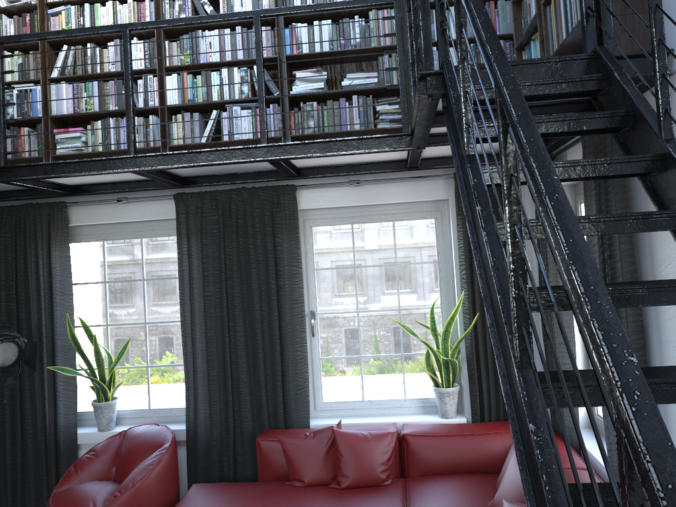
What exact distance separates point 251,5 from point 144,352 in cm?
278

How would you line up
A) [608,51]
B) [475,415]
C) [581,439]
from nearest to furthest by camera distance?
[581,439], [608,51], [475,415]

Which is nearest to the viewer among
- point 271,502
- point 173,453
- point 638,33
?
point 638,33

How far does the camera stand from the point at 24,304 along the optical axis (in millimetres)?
4479

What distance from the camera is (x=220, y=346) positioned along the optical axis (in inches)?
172

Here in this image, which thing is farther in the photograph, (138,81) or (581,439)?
(138,81)

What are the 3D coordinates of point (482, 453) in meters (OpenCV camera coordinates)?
(0.94, 1.45, 3.79)

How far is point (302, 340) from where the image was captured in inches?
170

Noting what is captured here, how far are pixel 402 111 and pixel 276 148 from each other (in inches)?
30.6

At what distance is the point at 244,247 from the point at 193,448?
1536 millimetres

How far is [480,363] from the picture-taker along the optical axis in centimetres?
411

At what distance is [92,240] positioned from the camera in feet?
15.4

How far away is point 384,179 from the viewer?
14.1ft

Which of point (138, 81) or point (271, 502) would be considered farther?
point (138, 81)

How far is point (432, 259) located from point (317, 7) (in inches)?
79.2

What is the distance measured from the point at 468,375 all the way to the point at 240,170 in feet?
7.32

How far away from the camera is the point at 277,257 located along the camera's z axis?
14.3 feet

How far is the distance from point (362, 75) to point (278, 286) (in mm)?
1648

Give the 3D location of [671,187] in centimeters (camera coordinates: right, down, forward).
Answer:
(96, -12, 168)

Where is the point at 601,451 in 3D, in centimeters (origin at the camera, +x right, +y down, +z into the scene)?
(34, 28, 74)

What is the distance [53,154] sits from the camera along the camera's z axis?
4.36 m

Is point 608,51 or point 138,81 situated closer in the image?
point 608,51

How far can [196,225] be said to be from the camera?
4404 mm
